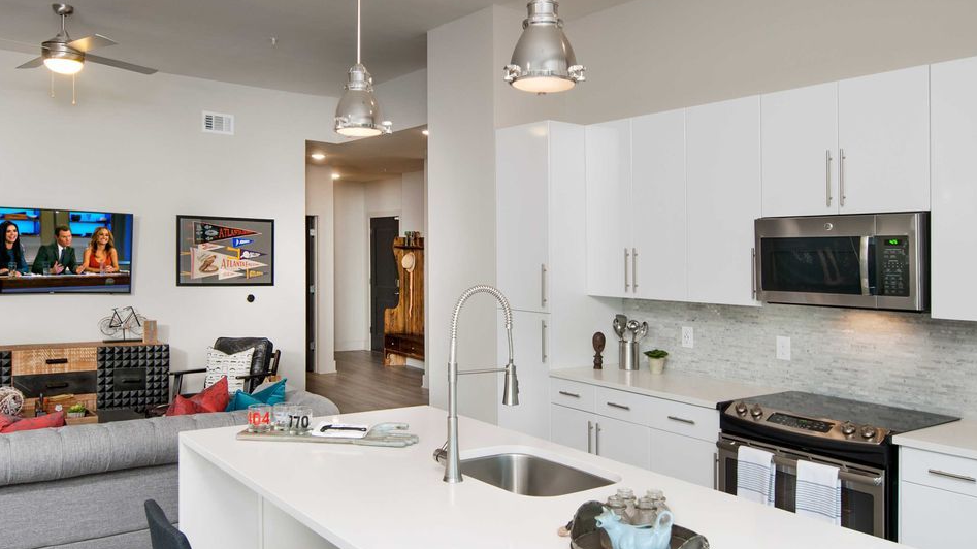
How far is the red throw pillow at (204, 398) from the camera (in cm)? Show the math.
Endpoints: (165, 415), (229, 389)
True size ≈ 35.3 cm
Size in pixels = √((229 - 165)² + (415 - 389)²) = 69 px
Focal length ≈ 850 px
Distance = focal length · true size / size in pixels = 850 · 35.3 / 69 = 434.9 cm
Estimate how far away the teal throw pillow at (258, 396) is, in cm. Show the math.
Endpoints: (227, 404), (286, 390)
True size ≈ 31.6 cm
Size in pixels = √((286 - 227)² + (404 - 390)²) = 61 px
Distance = focal length · true size / size in pixels = 850 · 31.6 / 61 = 440.3 cm
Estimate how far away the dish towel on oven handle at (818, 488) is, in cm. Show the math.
Endpoints: (796, 461), (839, 523)
True size ≈ 29.7 cm
Size in pixels = √((839 - 796)² + (523 - 461)²) = 75 px
Distance = focal length · true size / size in pixels = 850 · 29.7 / 75 = 336.6 cm
